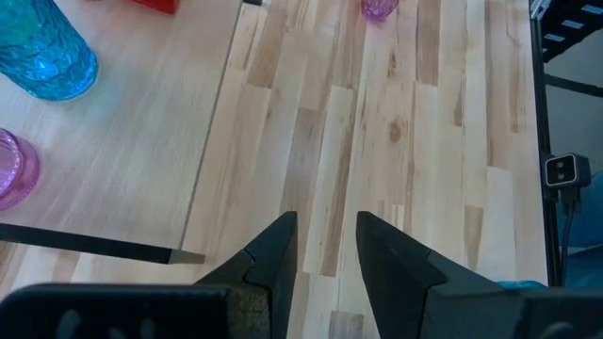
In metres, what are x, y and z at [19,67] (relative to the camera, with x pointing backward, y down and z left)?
(-0.213, -0.074, 0.200)

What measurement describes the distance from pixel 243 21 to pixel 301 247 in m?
0.358

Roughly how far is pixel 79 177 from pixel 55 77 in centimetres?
7.9

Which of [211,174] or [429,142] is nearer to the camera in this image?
[211,174]

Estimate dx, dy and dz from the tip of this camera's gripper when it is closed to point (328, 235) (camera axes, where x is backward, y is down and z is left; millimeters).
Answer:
(-301, 66, -23)

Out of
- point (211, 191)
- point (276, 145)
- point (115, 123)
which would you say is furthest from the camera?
point (276, 145)

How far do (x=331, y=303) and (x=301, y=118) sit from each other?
0.846 feet

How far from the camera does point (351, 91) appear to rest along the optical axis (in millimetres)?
476

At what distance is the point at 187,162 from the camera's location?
0.858ft

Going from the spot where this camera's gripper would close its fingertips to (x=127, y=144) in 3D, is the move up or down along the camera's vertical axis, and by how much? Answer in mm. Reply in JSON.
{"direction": "up", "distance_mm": 43}

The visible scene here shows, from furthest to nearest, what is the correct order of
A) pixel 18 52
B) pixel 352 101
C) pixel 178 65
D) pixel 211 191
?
pixel 352 101 > pixel 211 191 > pixel 178 65 > pixel 18 52

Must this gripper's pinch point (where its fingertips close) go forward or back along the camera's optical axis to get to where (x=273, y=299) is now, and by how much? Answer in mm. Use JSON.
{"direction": "back", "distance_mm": 48}

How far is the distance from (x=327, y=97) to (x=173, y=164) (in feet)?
0.905

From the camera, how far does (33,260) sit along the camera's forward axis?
0.350 meters

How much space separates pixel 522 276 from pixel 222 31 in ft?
1.677

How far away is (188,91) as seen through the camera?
0.914 ft

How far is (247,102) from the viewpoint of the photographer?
444 millimetres

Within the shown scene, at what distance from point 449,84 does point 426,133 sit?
0.350ft

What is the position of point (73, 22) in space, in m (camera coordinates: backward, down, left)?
(-0.280, -0.139, 0.214)

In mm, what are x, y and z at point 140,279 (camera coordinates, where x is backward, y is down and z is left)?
(-362, 128, 194)

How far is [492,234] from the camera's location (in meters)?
0.448

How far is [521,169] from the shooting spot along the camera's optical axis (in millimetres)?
486

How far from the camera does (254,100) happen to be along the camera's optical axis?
447 mm

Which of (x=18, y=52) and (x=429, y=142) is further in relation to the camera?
(x=429, y=142)

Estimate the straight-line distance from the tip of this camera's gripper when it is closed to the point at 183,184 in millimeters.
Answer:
184

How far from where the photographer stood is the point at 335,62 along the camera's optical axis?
0.486 metres
